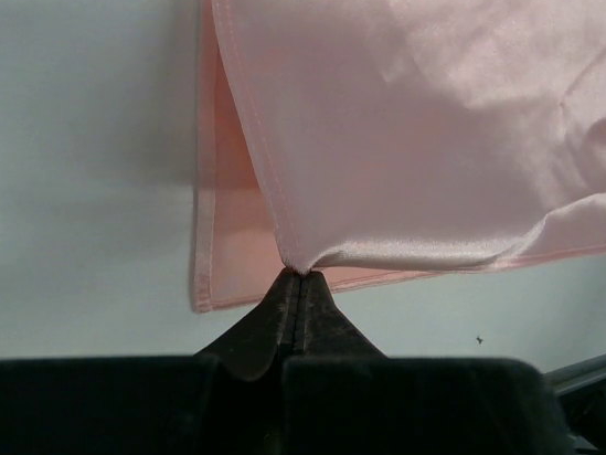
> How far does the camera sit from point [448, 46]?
That's 224 millimetres.
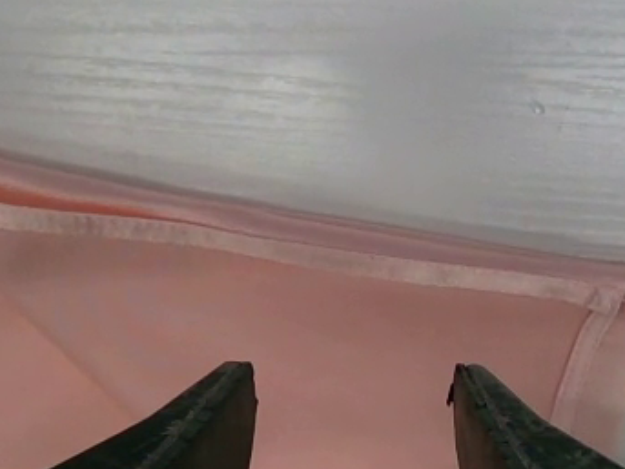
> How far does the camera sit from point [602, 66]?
That's 222 millimetres.
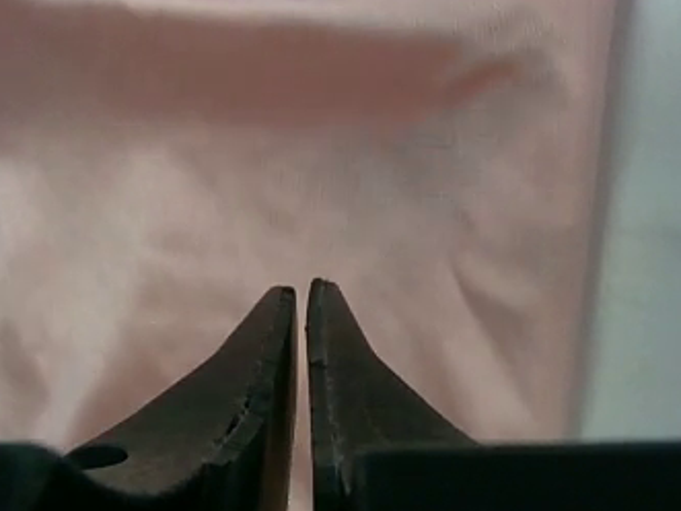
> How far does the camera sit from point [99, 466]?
That's 71 millimetres.
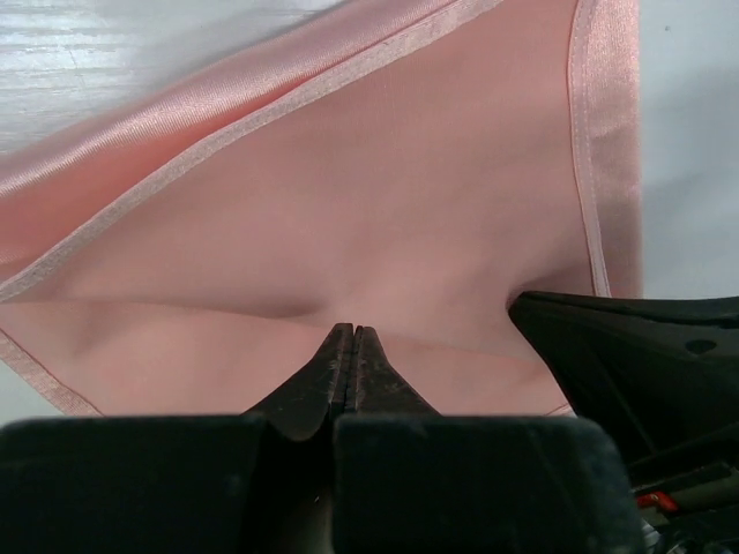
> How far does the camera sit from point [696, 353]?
That's 146 millimetres.
